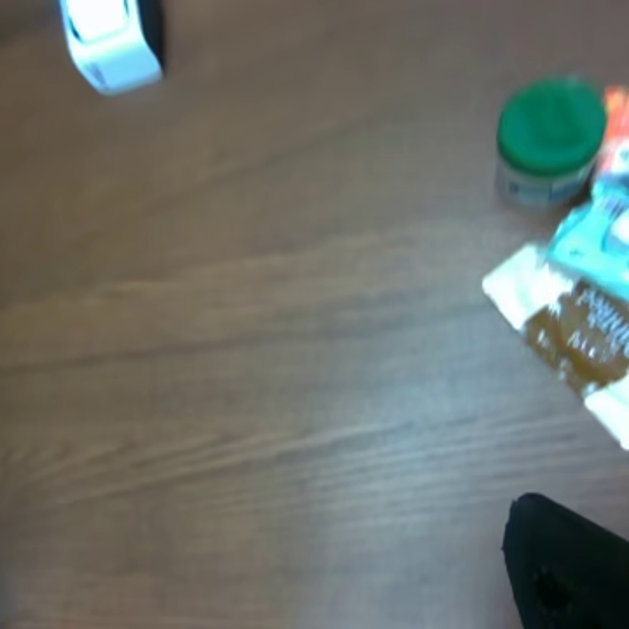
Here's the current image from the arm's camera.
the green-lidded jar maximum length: 90 mm
